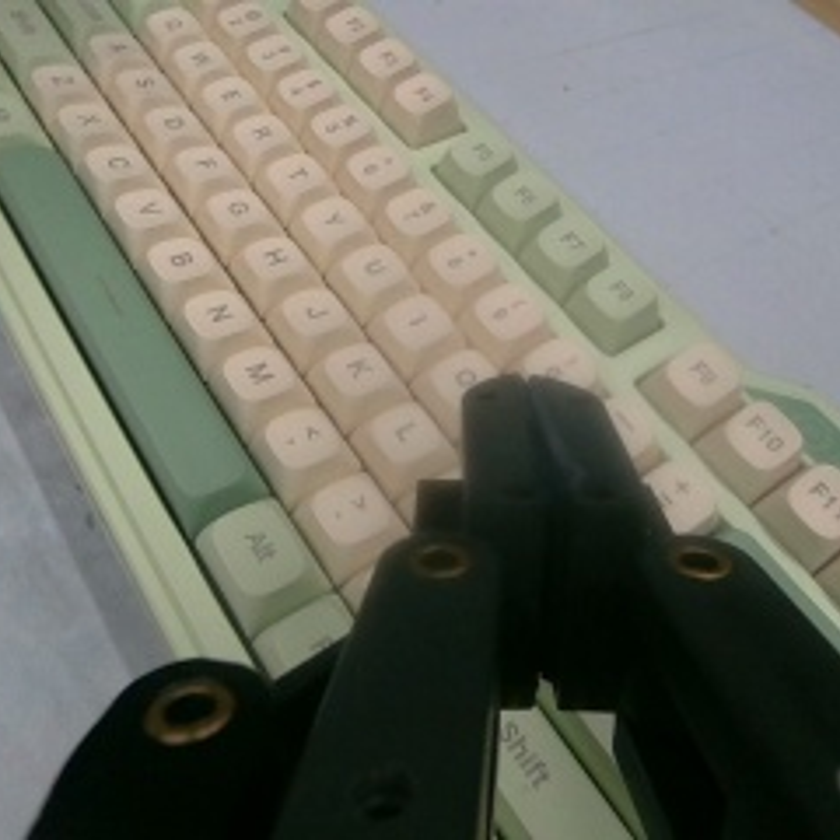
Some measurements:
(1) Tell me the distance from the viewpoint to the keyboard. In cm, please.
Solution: It's about 18.3 cm away.
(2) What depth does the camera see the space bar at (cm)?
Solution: Around 15.0 cm.
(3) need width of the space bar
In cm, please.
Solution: Best guess: 1.7 cm.
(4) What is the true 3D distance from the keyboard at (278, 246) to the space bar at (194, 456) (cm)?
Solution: The distance is about 5.9 cm.
